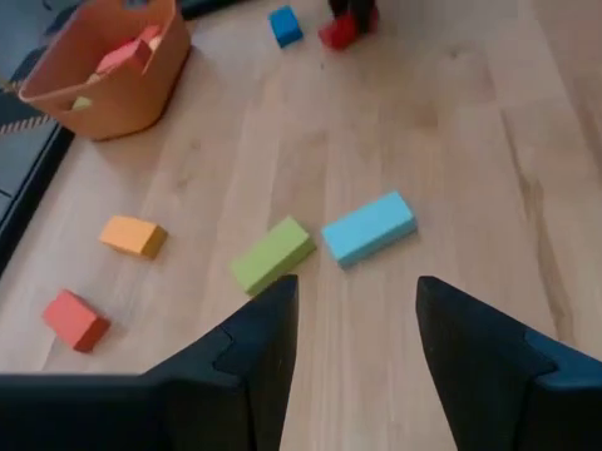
[request] How far away from the viewer does point <148, 183> sit? Answer in a sentence.
[reply] Point <148, 183> lies at roughly 16.5 inches from the camera.
[request] Camera-to-point <176, 298> range? Answer in a sentence.
[reply] From where the picture was taken, point <176, 298> is about 12.7 inches away.
[request] How far from the camera would you say point <434, 395> is? Answer in a sentence.
[reply] Relative to the camera, point <434, 395> sits at a depth of 8.6 inches.
[request] If I'm looking through this camera, how far away is point <478, 23>? Answer in a sentence.
[reply] Point <478, 23> appears at a camera distance of 14.4 inches.
[request] Point <0, 43> — depth? Answer in a sentence.
[reply] In this image, the depth of point <0, 43> is roughly 144.6 inches.
